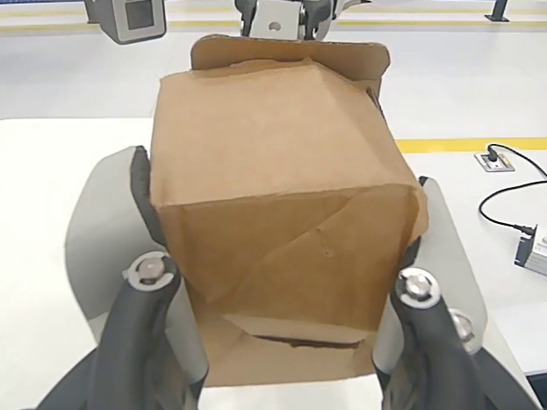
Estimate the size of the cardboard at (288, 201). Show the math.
Physical size ≈ 11.1 cm
Opposite edges: (280, 41), (298, 380)
Size in the image = √((298 - 280)² + (380 - 41)²) = 339 px
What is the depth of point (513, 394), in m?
0.080
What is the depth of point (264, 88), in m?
0.136
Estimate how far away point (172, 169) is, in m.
0.109
